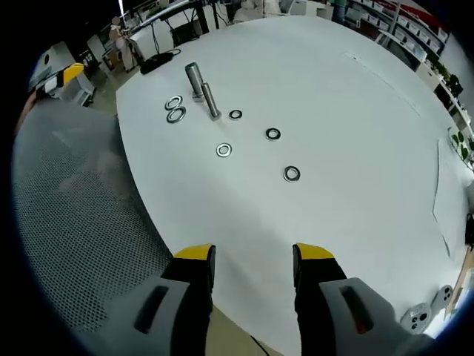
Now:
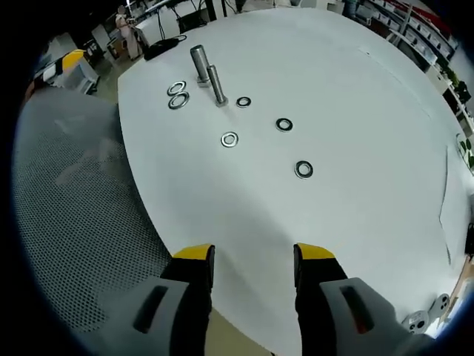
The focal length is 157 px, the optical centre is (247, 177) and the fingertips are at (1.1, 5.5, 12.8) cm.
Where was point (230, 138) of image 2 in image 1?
[224, 148]
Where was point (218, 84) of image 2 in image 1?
[211, 100]
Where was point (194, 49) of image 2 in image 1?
[188, 66]
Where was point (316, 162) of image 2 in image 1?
[304, 167]
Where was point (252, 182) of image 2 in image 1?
[246, 188]
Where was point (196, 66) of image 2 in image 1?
[191, 82]
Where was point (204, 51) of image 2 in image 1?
[198, 68]
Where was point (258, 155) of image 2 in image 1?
[250, 163]
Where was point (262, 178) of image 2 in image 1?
[254, 183]
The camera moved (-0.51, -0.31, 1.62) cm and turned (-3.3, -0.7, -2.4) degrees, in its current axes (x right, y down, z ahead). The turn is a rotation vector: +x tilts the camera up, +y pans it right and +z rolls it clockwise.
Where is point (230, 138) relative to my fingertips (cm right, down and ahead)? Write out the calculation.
Same point in image 1: (224, 148)
Lens distortion: small
Corrected for the turn = (224, 148) rotated by (3.3, 0.7, 2.4) degrees = (227, 138)
Disparity in x = 227 − 230 = -3 px, too small to triangulate
Estimated depth ≈ 17.2 cm
Right of the camera = (x − centre x) × depth / focal length = (230 − 247) × 17.2 / 157 = -1.9 cm
Down from the camera = (y − centre y) × depth / focal length = (138 − 177) × 17.2 / 157 = -4.3 cm
From the fingertips = (right, down, depth) − fingertips = (-1.9, -4.3, 17.2) − (1.1, 5.5, 12.8) = (-3.0, -9.8, 4.4) cm
Between the fingers? no
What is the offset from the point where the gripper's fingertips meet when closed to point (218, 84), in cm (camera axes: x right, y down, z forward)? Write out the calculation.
Same point in image 1: (211, 100)
Lens distortion: too large to triangulate
Estimated depth ≈ 15.6 cm
Right of the camera ≈ -3.4 cm
Down from the camera ≈ -10.7 cm
From the fingertips = (right, down, depth) − fingertips = (-3.4, -10.7, 15.6) − (1.1, 5.5, 12.8) = (-4.5, -16.2, 2.8) cm
Between the fingers? no
